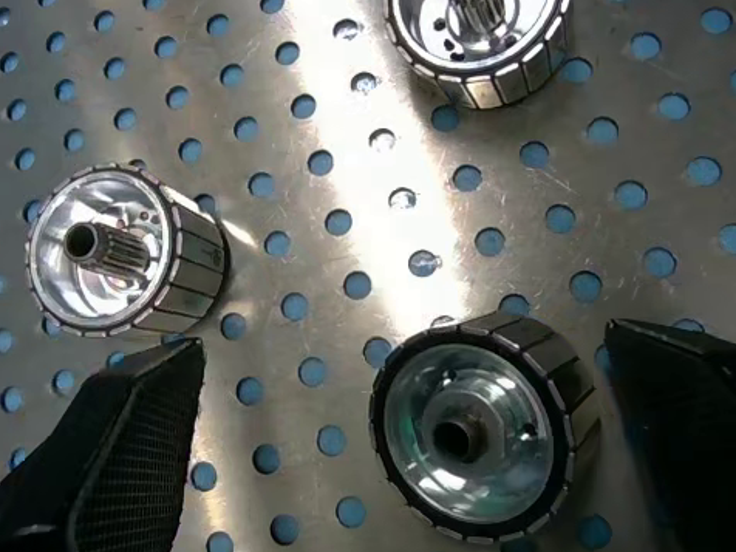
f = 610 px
Question: Estimate the distance that separates the spot at (398, 118) and the spot at (180, 286). In inches, please.
Answer: 2.7 inches.

Question: Quick one: depth of the spot at (724, 342)? In inches, please.
Answer: 3.3 inches.

Question: Of the two, the spot at (695, 415) and the spot at (288, 53), which is closest to the camera?
Answer: The spot at (695, 415).

Question: In this picture, how far from the camera is the spot at (398, 118)? In inches, please.
Answer: 6.2 inches.

Question: Looking at this photo, what's the depth of the spot at (47, 102)? In inches, please.
Answer: 7.4 inches.

Question: How far is the spot at (180, 286) from me, looking through this camera? In inches, please.
Answer: 5.7 inches.

Question: Give the depth of the spot at (220, 265) relative to the camera. In inches, please.
Answer: 6.3 inches.

